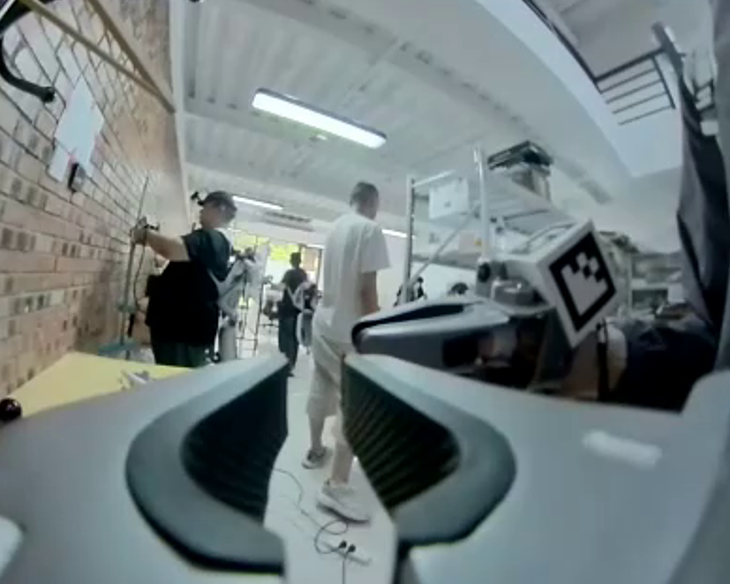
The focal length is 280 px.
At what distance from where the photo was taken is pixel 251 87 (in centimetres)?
200.0

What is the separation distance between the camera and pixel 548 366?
0.18 m

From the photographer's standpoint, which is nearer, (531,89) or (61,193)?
(61,193)

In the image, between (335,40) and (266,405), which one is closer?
(266,405)

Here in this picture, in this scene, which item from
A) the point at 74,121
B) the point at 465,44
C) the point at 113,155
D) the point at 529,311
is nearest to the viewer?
the point at 529,311

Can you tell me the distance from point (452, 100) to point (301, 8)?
53.79 inches

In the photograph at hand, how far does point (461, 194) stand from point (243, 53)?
1.97 meters

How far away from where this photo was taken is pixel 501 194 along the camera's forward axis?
1.69m

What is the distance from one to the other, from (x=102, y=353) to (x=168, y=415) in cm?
189.0

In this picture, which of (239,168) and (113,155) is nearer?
(113,155)

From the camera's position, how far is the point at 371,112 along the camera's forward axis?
94.45 inches

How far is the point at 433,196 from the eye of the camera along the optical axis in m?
1.73

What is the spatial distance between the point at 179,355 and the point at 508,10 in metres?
2.62

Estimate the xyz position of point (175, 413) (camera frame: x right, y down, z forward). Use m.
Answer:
(-0.048, 0.035, 0.065)

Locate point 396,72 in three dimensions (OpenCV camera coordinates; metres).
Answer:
(0.283, -1.549, 1.666)

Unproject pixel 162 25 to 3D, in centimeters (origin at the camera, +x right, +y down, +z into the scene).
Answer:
(-96.8, -126.8, 76.3)

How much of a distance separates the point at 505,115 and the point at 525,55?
4.017 feet

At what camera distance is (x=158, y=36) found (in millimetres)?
784

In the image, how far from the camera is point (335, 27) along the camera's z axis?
4.231 feet

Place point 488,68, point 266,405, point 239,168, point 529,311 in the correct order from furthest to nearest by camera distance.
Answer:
point 239,168 > point 488,68 > point 529,311 > point 266,405

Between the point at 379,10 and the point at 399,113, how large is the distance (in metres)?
1.53

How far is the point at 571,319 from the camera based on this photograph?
0.585ft

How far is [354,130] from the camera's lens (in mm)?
2086
